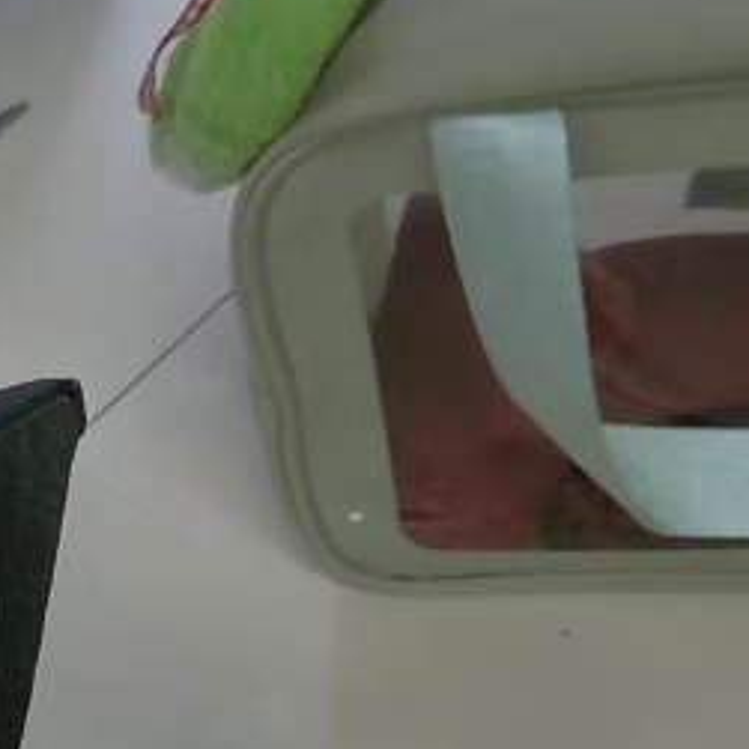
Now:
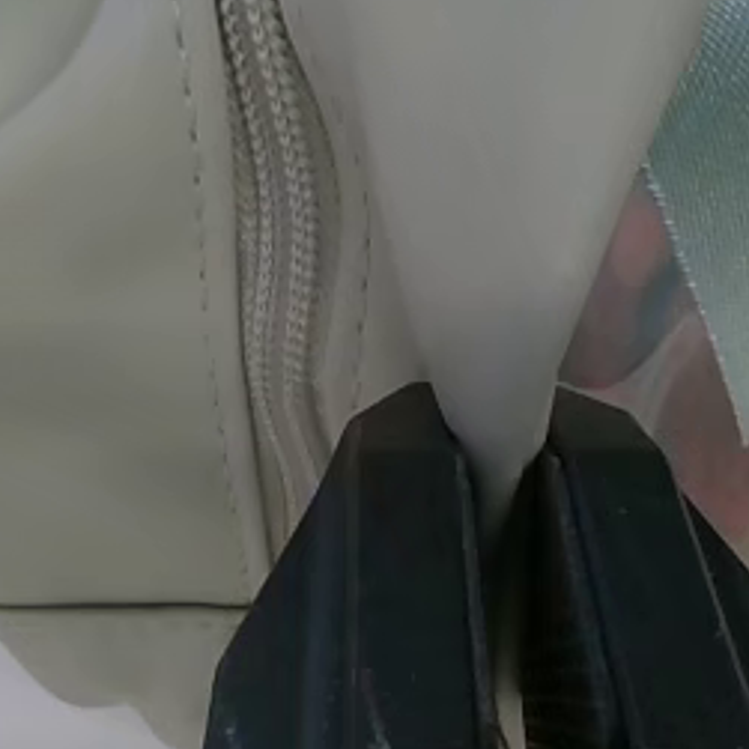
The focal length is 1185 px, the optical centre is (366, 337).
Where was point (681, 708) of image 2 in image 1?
on the gripper
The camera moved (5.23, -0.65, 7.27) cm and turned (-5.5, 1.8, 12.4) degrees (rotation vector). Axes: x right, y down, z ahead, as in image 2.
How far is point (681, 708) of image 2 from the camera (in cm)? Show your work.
In image 1: it moves with the camera, so can't triangulate
Depth ≈ 6.2 cm
